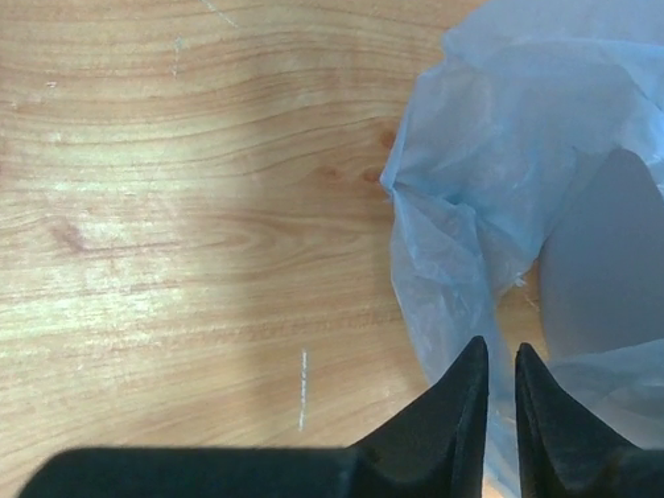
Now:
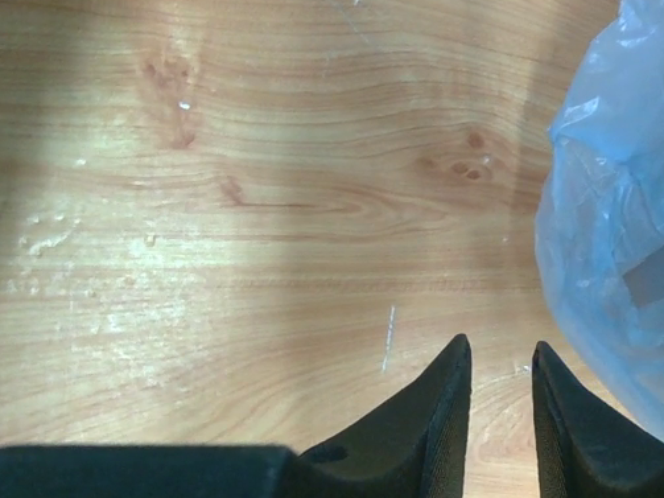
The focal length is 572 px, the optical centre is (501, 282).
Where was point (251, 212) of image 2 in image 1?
[98, 259]
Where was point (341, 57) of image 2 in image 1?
[195, 46]
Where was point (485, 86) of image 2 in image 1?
[395, 68]
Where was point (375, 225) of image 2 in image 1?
[269, 257]
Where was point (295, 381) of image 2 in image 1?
hidden
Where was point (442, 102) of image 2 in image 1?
[341, 93]
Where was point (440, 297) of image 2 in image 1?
[362, 334]
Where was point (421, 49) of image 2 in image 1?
[305, 27]
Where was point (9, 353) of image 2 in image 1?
out of view
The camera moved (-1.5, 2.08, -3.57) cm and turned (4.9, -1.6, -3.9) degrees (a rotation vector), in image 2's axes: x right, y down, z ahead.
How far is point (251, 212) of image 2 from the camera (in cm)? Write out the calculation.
Match in image 1: (98, 259)
Lens distortion: small
With the camera's turn undone = (98, 259) rotated by (-4.9, 1.6, 3.9) degrees = (123, 282)
Parallax in x = 123 - 251 = -128 px
Pixels from centre = 123 - 501 = -378 px
Depth = (focal length * move right - pixels from centre * move ahead) / parallax = (572 * (-1.5) - (-378) * (-3.57)) / (-128) = (-858 - 1349.46) / (-128) = -2207.46 / (-128) = 17.2 cm
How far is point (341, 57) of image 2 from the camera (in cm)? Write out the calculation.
Match in image 1: (195, 46)
Lens distortion: small
With the camera's turn undone = (195, 46) rotated by (-4.9, 1.6, 3.9) degrees = (239, 86)
Parallax in x = 239 - 341 = -102 px
Pixels from centre = 239 - 501 = -262 px
Depth = (focal length * move right - pixels from centre * move ahead) / parallax = (572 * (-1.5) - (-262) * (-3.57)) / (-102) = (-858 - 935.34) / (-102) = -1793.34 / (-102) = 17.6 cm
